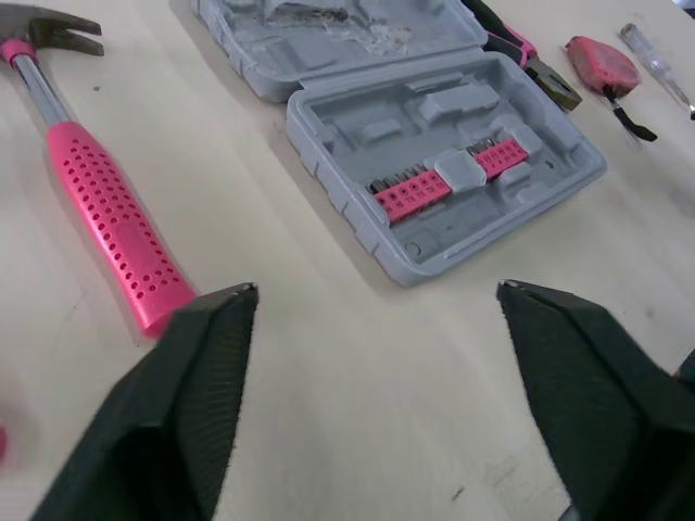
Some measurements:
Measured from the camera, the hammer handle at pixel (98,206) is 16.6 centimeters away.
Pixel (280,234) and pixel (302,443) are 9.1 centimeters apart.
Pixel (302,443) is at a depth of 15.9 centimeters.
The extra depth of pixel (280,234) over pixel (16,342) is 5.6 centimeters.
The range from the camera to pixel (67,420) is 13.8 centimeters.
